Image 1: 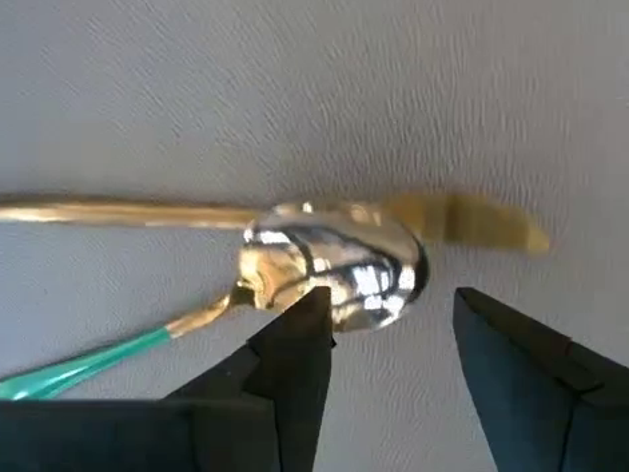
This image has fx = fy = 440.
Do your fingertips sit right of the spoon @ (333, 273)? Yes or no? yes
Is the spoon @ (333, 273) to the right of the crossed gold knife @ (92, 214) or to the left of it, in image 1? right
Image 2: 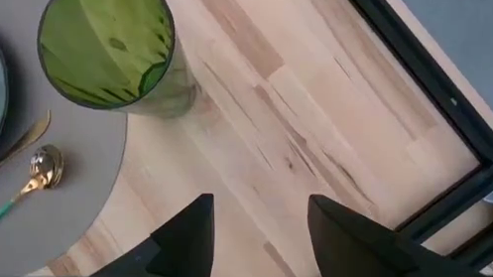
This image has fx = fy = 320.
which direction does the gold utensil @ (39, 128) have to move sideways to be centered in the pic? right
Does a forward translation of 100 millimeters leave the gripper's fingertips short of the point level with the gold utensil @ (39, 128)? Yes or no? yes
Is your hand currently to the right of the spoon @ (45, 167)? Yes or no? yes
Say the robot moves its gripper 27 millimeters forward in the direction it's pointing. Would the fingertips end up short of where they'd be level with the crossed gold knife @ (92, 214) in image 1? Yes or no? yes
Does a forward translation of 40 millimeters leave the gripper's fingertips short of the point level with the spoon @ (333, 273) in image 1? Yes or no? no
